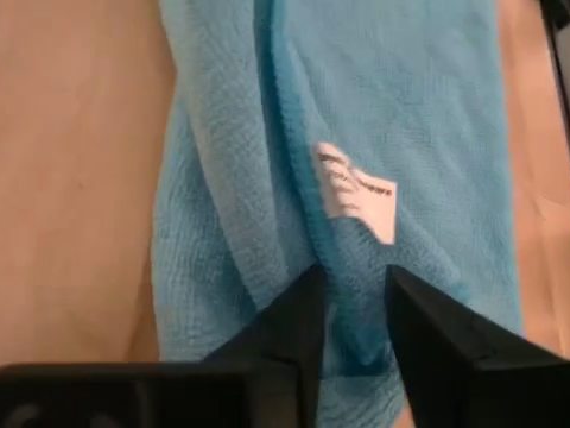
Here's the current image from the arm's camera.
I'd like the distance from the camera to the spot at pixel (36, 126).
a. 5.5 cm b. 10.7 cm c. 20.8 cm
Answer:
b
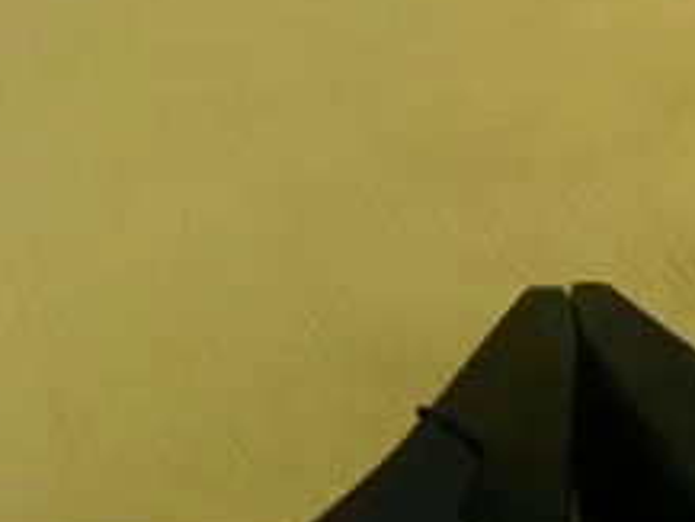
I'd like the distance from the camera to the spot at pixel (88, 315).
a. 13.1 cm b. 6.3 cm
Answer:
a
